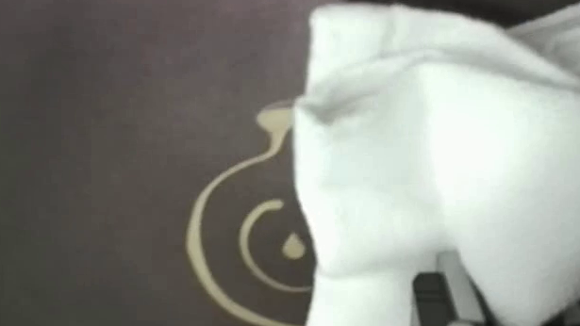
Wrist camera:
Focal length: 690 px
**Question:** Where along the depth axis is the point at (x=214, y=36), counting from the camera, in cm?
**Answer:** 17.6 centimeters

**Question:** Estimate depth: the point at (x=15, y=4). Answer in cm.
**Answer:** 18.5 centimeters

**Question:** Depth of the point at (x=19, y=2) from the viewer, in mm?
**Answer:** 184 millimeters

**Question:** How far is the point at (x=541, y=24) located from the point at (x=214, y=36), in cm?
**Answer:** 7.8 centimeters

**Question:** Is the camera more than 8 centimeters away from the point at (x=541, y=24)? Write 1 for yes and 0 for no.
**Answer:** 1

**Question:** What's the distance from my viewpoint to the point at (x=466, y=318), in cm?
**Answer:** 13.1 centimeters

